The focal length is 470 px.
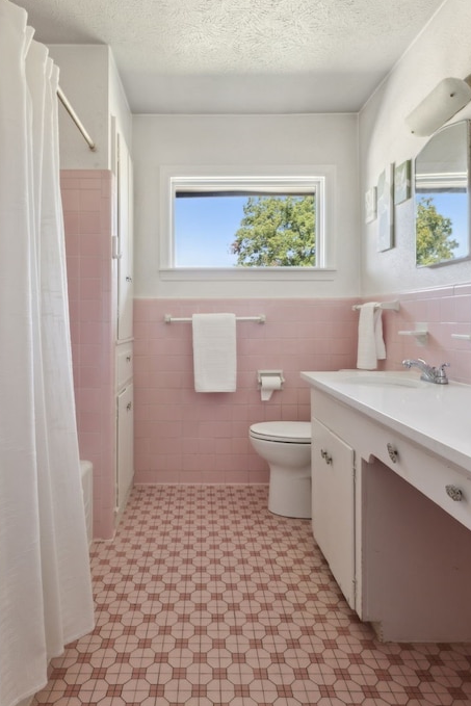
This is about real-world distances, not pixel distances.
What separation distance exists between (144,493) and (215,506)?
1.50 ft

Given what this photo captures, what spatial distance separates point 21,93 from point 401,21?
5.58 feet

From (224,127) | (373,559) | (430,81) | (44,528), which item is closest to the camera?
(44,528)

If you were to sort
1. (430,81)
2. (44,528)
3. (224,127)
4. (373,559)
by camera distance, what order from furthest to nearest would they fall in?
1. (224,127)
2. (430,81)
3. (373,559)
4. (44,528)

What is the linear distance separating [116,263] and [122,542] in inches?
52.2

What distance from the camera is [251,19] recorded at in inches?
75.1

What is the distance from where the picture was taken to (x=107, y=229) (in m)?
2.12

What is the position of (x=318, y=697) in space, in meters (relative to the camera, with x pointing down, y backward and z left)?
(0.93, -1.35, -0.22)

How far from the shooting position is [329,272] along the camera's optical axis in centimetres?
299

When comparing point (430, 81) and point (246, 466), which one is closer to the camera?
point (430, 81)

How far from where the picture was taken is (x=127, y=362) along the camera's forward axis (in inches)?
103

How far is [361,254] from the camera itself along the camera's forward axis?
2.98 m

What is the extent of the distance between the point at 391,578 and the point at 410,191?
1640mm

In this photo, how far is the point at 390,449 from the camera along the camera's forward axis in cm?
129

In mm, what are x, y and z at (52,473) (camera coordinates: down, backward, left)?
(341, -1322, 524)

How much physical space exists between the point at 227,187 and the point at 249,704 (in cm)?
262

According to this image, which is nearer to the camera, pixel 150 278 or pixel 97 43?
pixel 97 43

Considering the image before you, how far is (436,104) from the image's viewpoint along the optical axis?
5.86ft

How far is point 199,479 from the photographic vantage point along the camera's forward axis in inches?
116

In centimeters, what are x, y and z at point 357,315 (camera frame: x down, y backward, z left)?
(-24, -297, -75)

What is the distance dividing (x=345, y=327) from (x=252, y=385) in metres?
0.69

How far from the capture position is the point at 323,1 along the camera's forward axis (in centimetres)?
182

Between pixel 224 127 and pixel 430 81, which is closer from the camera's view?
pixel 430 81
